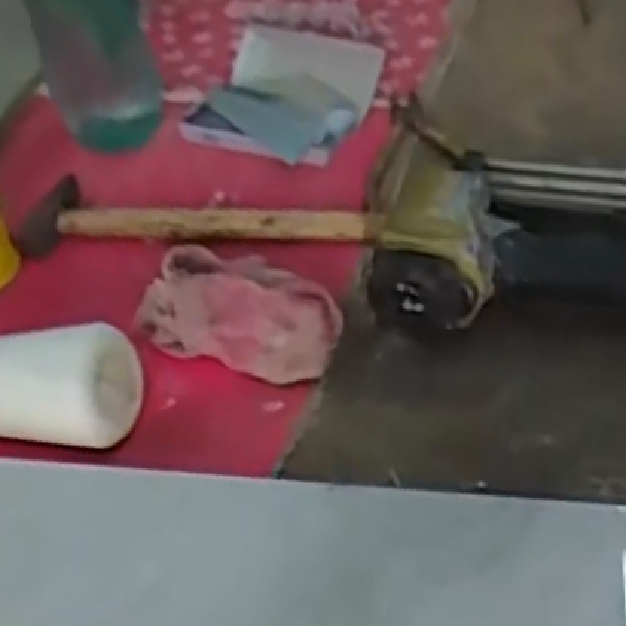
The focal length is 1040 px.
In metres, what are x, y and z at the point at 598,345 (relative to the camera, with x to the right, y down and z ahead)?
(0.162, 0.018, 0.576)

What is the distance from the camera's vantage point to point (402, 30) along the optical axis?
0.913 meters

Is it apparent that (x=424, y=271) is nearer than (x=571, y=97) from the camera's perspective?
Yes

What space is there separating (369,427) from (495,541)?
11.2 cm

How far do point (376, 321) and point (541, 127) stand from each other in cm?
26.9

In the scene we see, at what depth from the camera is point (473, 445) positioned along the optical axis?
0.543 m

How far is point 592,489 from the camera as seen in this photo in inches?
20.11

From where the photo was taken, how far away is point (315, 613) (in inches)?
18.19

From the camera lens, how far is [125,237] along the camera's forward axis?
0.729 metres

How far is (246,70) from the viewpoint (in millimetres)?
855

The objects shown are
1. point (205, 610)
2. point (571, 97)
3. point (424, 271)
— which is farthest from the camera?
point (571, 97)

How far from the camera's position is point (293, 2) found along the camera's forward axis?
0.994 meters

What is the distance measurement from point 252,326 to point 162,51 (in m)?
0.420

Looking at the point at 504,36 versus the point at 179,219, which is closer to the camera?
the point at 179,219

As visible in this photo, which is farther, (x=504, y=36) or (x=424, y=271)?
(x=504, y=36)

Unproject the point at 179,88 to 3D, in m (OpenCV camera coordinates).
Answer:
(-0.105, -0.178, 0.864)

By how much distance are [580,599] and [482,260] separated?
0.206m

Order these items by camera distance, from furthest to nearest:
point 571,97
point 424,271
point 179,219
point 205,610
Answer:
point 571,97 > point 179,219 > point 424,271 > point 205,610

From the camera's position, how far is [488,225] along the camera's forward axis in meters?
0.604

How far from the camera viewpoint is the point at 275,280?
0.627 metres

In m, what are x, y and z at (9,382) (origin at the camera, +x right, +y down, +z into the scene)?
(-0.157, 0.037, 0.564)

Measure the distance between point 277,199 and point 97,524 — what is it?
324mm

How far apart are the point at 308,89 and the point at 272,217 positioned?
6.93 inches
